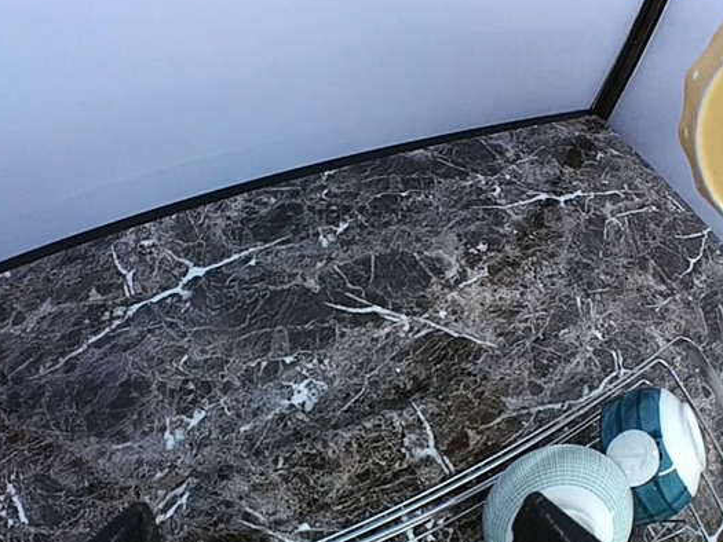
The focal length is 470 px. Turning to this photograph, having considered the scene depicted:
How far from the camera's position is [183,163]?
479mm

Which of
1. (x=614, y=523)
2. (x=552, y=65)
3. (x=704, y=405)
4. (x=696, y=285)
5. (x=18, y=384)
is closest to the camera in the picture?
(x=614, y=523)

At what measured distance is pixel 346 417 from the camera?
0.379m

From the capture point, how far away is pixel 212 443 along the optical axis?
34.7cm

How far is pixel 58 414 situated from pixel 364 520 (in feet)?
0.886

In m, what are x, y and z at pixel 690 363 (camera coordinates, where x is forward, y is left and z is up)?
(0.468, -0.398, -0.109)

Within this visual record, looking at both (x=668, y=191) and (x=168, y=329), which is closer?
(x=168, y=329)

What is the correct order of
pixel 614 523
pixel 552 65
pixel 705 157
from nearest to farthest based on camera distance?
pixel 614 523, pixel 705 157, pixel 552 65

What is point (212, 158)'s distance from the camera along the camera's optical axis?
49.6cm

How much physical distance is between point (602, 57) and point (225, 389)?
80.3cm

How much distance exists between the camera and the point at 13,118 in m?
0.328

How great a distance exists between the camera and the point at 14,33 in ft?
0.900

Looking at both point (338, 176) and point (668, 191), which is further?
point (668, 191)

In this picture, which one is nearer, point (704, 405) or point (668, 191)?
point (704, 405)

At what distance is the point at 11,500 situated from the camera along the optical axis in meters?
0.278

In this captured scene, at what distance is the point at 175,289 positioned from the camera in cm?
42.7

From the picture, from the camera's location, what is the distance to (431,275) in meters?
0.484

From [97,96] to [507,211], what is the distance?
18.62 inches

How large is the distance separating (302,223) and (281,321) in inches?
4.82

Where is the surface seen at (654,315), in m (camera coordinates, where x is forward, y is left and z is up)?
(0.503, -0.361, -0.053)

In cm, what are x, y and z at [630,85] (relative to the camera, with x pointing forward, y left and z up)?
(76.2, -51.9, 35.3)

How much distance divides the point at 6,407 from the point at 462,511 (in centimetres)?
40.4

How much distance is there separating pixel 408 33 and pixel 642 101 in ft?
1.782
